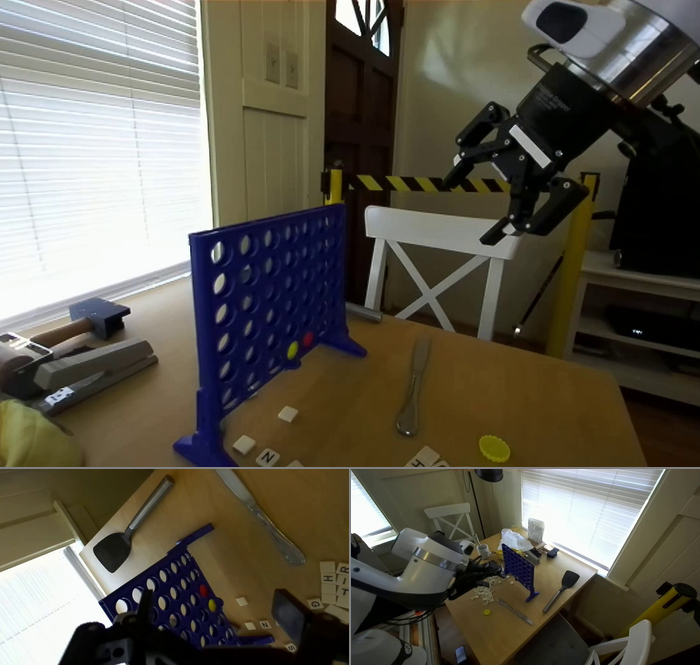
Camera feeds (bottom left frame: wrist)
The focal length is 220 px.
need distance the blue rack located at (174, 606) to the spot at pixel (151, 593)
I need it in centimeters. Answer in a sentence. The distance separating the blue rack located at (174, 606) and the spot at pixel (151, 593) is roughly 23.2 cm.
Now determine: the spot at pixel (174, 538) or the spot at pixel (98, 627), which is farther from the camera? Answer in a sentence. Of the spot at pixel (174, 538) and the spot at pixel (98, 627), the one farther from the camera is the spot at pixel (174, 538).
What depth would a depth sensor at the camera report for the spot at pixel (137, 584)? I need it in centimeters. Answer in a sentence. Measured from the camera, the spot at pixel (137, 584) is 33.5 cm away.
